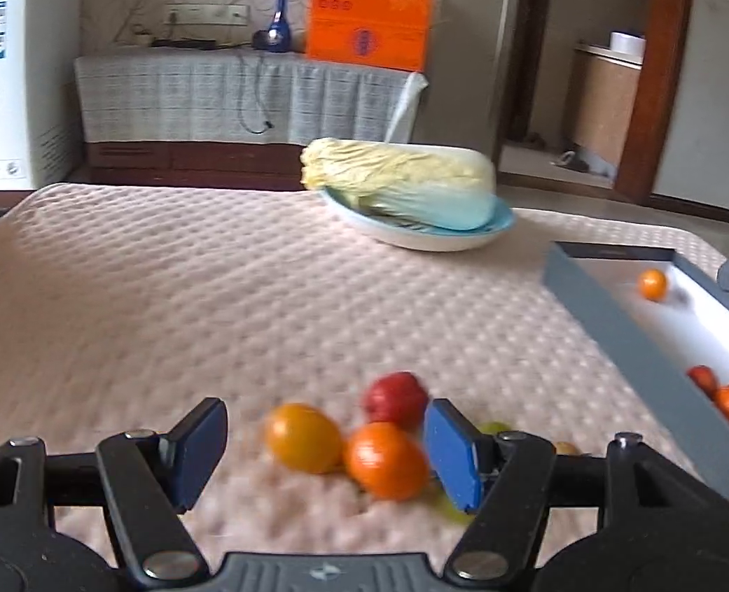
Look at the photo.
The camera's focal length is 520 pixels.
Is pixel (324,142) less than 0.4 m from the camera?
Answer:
no
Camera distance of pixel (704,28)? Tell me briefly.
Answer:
Seen from the camera, pixel (704,28) lies at a depth of 207.0 cm.
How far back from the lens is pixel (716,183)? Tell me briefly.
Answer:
Pixel (716,183) has a depth from the camera of 258.3 cm.
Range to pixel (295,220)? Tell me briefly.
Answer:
Pixel (295,220) is at a depth of 51.8 cm.
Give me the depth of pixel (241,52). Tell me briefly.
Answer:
Pixel (241,52) has a depth from the camera of 171.5 cm.
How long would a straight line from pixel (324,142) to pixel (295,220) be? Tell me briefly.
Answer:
Between pixel (324,142) and pixel (295,220), the distance is 8.5 cm.
